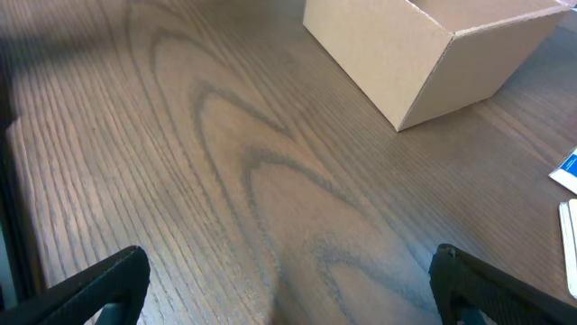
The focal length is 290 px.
Which horizontal and vertical shift centers the end effector on the box located at (429, 53)?
109 mm right and 53 mm up

how far forward along the tool axis is the box located at (429, 53) relative to the finger tips
166 mm

